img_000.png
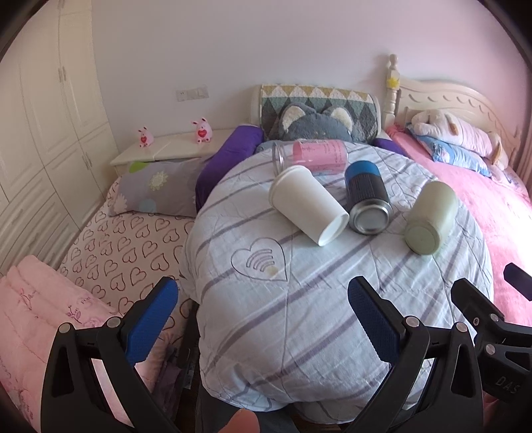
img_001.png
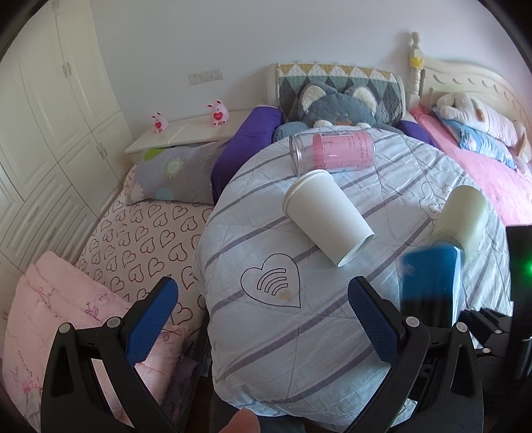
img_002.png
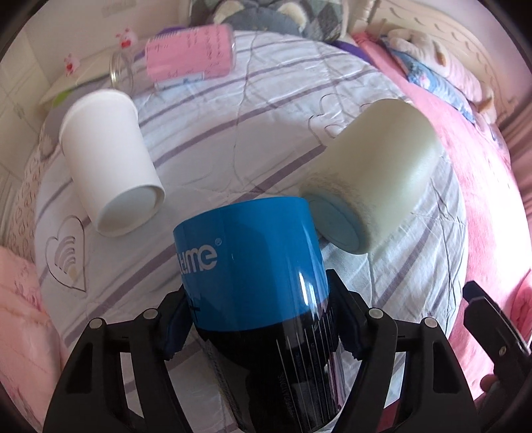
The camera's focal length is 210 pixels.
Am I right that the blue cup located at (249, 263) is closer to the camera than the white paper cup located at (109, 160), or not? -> Yes
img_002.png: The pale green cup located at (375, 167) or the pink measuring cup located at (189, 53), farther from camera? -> The pink measuring cup is the farther one.
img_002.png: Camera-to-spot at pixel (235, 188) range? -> It's about 15.1 cm away.
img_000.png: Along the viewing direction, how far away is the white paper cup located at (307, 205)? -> I'd estimate 23.9 cm.
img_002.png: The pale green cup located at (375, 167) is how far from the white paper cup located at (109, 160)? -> Around 14.8 cm, point to point.
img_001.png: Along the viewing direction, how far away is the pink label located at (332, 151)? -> Roughly 28.3 cm.
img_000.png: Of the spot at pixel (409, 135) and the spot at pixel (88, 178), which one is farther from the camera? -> Looks like the spot at pixel (88, 178).
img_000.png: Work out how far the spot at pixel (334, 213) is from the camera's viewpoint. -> 22.5 cm or so.
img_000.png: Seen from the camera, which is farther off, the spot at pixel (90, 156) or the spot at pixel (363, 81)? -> The spot at pixel (90, 156) is further away.
